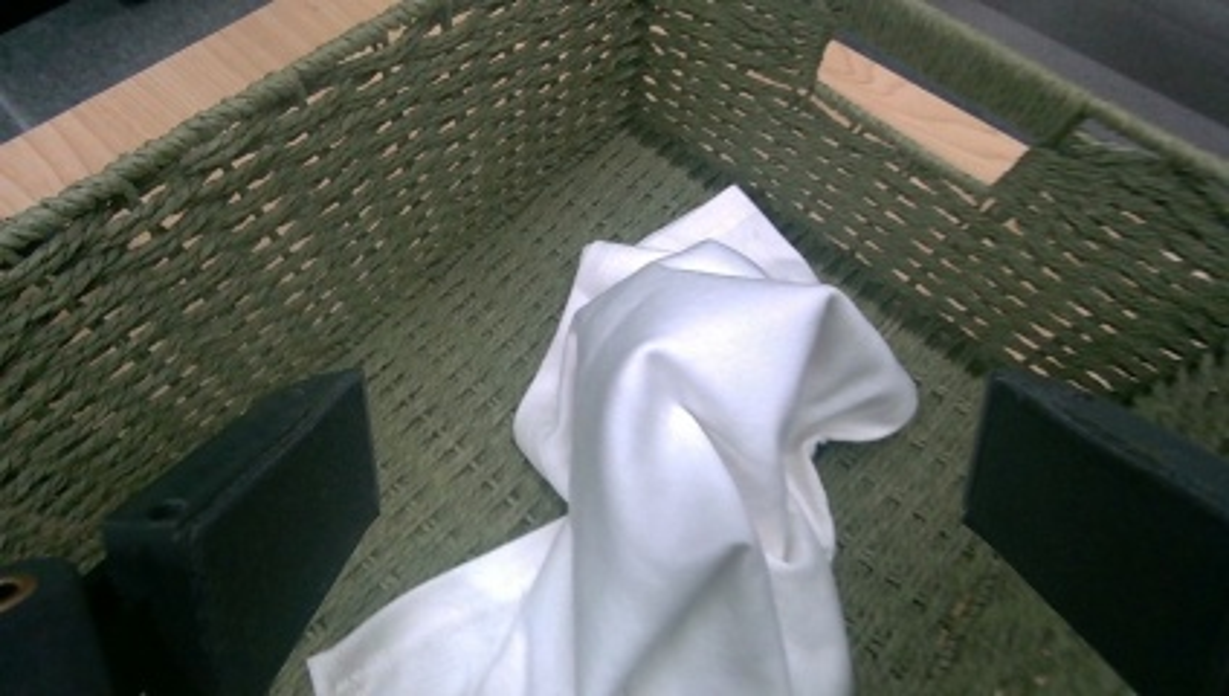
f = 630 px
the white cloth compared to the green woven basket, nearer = The white cloth.
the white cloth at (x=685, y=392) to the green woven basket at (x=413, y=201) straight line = 14 cm.
